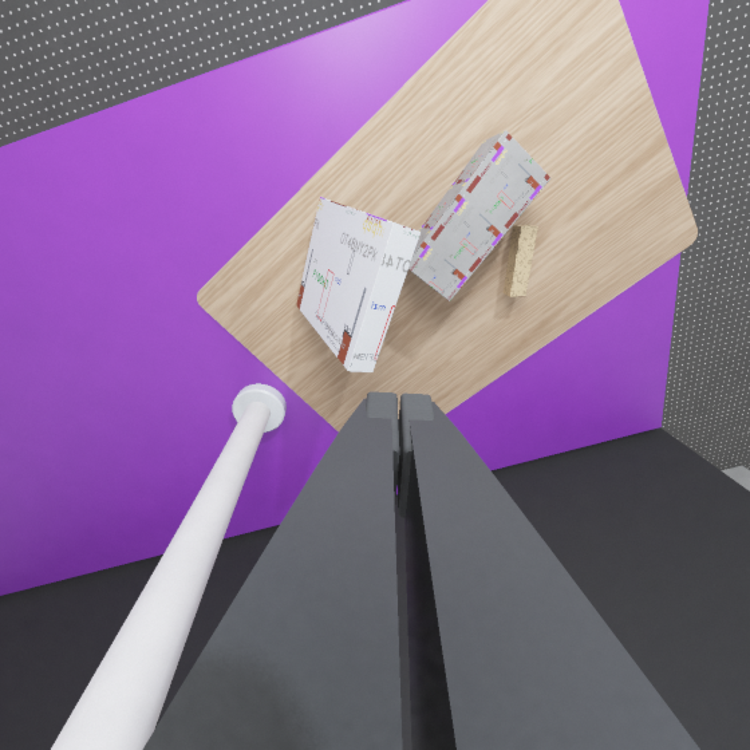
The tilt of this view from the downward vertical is 26°.
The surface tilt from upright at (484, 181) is 90°.
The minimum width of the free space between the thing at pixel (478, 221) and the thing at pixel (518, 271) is 29 mm.
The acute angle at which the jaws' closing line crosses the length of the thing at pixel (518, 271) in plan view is 87°.
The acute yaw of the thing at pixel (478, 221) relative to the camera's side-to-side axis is 54°.
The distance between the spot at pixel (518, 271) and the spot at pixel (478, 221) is 120 mm.
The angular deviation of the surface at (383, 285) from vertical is 66°.
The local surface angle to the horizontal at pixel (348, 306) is 66°.
